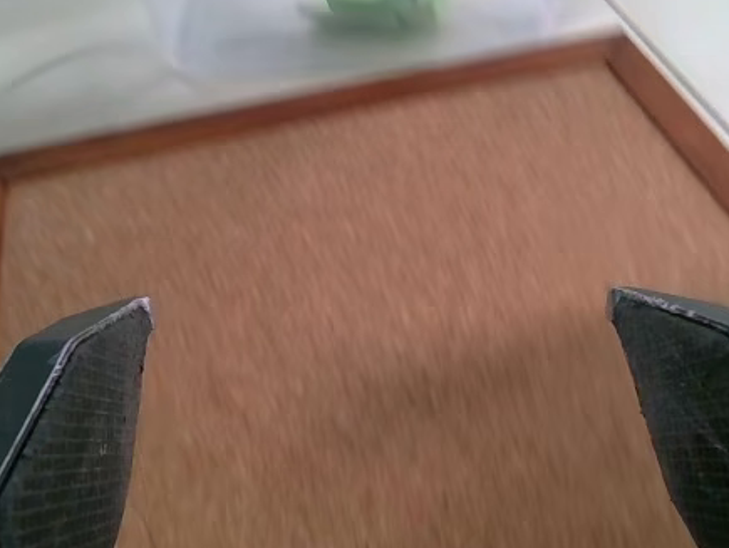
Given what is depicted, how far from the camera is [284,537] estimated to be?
0.574 feet

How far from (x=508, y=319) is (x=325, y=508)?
0.085 meters

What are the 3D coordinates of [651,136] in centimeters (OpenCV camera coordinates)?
(11.6, -5.6, 27.4)

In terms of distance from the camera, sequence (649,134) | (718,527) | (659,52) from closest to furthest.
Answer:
1. (718,527)
2. (649,134)
3. (659,52)

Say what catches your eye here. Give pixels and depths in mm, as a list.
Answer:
- box (201, 14): 348 mm

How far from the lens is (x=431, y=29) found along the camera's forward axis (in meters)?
0.337

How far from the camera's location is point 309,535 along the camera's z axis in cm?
17.5

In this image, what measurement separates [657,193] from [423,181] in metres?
0.087

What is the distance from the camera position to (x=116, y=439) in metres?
0.082

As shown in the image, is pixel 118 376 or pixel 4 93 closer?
pixel 118 376

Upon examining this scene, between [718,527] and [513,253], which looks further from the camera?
[513,253]

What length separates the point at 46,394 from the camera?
6.5 cm

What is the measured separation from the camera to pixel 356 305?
222 mm

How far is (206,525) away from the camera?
0.580 ft

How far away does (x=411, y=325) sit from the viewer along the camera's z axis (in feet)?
0.710

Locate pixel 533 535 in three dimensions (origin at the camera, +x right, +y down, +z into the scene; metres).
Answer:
(0.044, 0.069, 0.175)

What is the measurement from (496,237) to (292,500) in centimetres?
11.7

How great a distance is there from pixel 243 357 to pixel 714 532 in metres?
0.153
